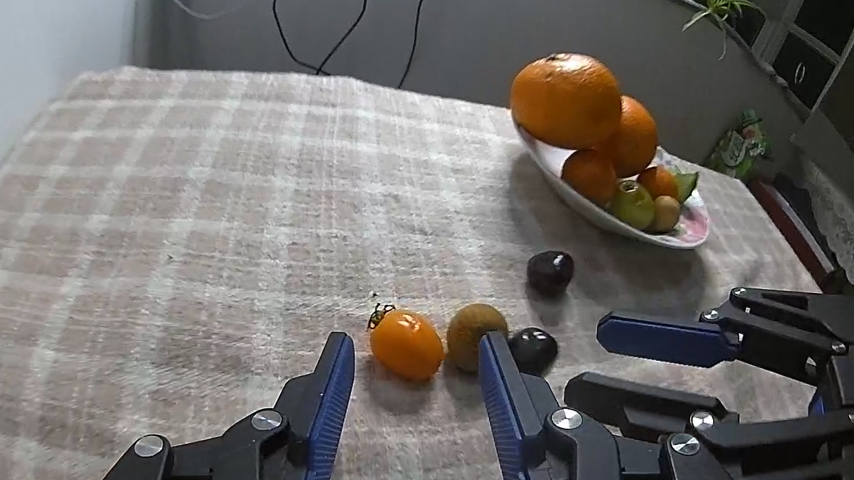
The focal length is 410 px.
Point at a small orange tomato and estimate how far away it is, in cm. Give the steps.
Location: (406, 344)
Opposite edges: (390, 371), (418, 314)
Size in pixels = √((418 − 390)² + (371 − 314)²) = 64 px
True size ≈ 2.5 cm
Distance from the camera = focal length × true size ÷ size in pixels = 410 × 2.5 ÷ 64 = 16.0 cm
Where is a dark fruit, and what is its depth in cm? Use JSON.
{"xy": [533, 349], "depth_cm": 15.5}
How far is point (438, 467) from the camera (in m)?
0.129
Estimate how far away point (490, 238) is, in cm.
22.5
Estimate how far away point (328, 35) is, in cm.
50.6
